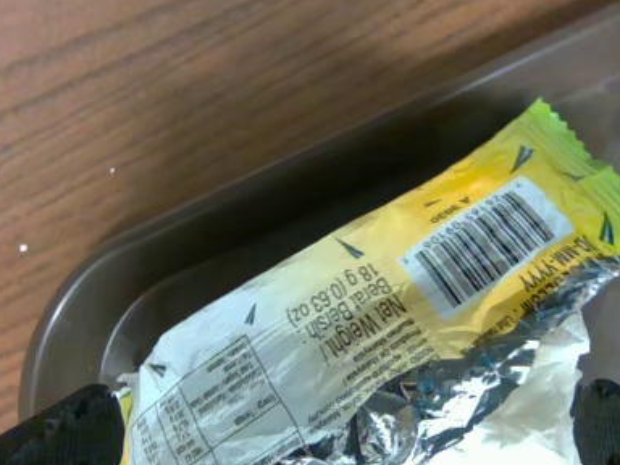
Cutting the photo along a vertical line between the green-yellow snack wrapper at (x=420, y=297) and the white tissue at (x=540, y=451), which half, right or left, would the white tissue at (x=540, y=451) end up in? right
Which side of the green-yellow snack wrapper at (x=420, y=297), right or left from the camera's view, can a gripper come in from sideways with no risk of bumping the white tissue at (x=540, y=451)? left
